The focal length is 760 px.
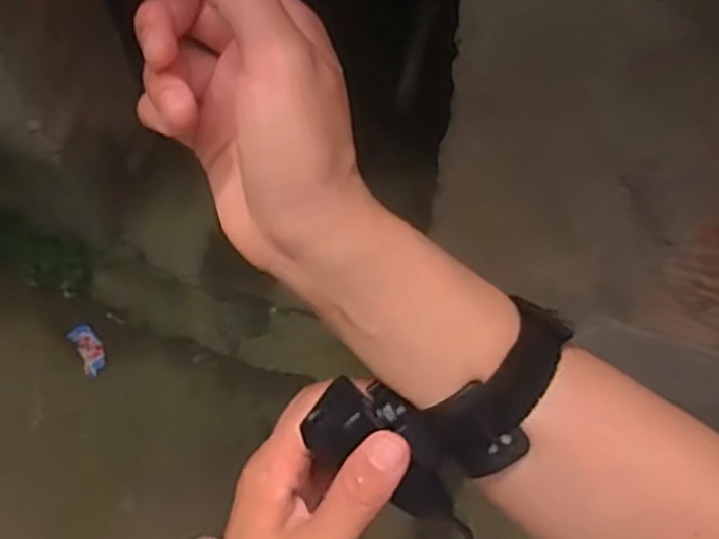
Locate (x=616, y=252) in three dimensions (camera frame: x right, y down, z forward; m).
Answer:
(0.316, -0.022, 0.955)

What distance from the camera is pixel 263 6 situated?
26.3cm

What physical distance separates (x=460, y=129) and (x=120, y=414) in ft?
3.016

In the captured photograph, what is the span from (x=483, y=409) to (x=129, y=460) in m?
1.235

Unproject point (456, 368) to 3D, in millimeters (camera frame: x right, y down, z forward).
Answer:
(36, 37, 287)

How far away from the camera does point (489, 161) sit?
0.852 m

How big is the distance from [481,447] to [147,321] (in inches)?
48.87

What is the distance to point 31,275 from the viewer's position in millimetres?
1490

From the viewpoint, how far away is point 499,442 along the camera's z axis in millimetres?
295

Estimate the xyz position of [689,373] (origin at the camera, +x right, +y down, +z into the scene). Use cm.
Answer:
(47.9, 15.1, 113.9)

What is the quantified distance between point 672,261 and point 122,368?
0.987 meters

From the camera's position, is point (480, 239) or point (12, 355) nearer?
point (480, 239)

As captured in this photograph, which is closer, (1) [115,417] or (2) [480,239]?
(2) [480,239]

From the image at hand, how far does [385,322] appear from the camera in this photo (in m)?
0.283

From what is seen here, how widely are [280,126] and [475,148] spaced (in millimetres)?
604

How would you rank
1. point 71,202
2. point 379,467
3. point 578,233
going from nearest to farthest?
point 379,467 → point 578,233 → point 71,202

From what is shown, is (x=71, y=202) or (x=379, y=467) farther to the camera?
(x=71, y=202)

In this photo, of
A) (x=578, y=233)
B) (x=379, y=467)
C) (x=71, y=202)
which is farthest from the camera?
(x=71, y=202)

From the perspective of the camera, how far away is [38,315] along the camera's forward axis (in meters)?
1.495

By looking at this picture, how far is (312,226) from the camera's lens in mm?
272

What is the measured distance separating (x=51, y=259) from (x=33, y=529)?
0.502 metres

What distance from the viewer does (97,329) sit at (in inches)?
57.66

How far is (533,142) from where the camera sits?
810 millimetres
